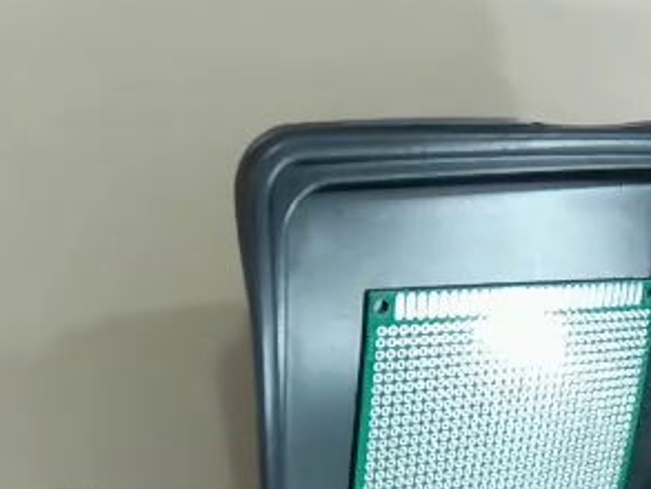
Let me know the depth of the BCB @ (x=501, y=465).
=> ~166 mm
How far is it from the BCB @ (x=501, y=465) over to pixel (x=607, y=65)?
=> ~120 mm
Estimate the distance between the camera and pixel (x=607, y=65).
=> ~218 mm
For this image, determine the depth of pixel (x=218, y=147).
=> ~182 mm
Between pixel (x=505, y=285) and pixel (x=18, y=452), what's the distance?
=> ~116 mm
Depth comparison between pixel (x=296, y=303) and pixel (x=163, y=416): which is farther?
=> pixel (x=163, y=416)
What's the distance to pixel (x=505, y=285) from the camera position?
=> ~157 mm
Camera-to-pixel (x=18, y=452) range?
=> ~174 mm
